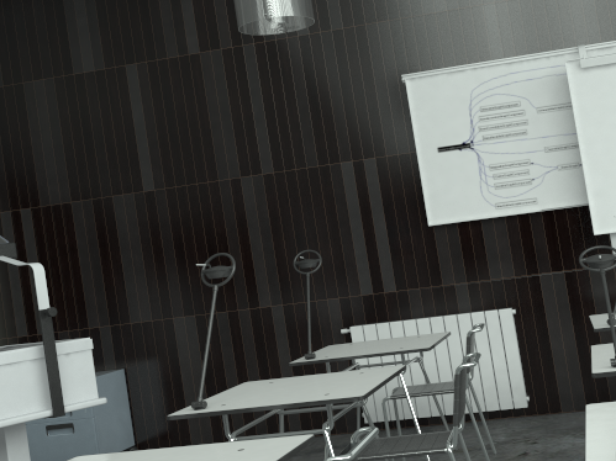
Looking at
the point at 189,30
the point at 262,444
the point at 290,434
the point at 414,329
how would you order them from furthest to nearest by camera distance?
the point at 189,30, the point at 414,329, the point at 290,434, the point at 262,444

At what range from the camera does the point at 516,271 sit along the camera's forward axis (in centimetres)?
686

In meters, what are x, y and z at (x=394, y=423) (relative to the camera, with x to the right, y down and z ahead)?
(0.56, 1.25, 7.07)

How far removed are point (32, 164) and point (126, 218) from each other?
794mm

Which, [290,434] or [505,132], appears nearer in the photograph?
[290,434]

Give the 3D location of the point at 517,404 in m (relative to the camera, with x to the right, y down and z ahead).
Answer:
(1.31, 1.09, 6.79)

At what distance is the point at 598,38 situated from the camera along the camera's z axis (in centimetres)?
676

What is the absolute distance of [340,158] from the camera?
23.5 ft

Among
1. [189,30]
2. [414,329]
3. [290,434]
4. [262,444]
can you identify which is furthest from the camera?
[189,30]

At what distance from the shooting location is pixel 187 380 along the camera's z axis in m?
7.42

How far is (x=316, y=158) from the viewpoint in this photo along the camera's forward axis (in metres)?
7.19

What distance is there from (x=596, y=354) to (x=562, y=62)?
10.6 feet

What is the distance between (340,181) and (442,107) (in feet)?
2.70

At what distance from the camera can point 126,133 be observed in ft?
24.7

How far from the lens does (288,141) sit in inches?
285

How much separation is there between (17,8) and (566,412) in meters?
4.64

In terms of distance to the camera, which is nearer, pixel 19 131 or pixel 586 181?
pixel 586 181

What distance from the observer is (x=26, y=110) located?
7720 mm

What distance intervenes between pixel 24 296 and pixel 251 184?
5.94ft

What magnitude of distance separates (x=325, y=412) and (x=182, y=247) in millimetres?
1462

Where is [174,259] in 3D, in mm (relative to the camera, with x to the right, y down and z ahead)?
(-894, 194, 7428)

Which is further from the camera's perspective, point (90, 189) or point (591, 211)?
point (90, 189)

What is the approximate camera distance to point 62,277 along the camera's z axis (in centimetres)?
763
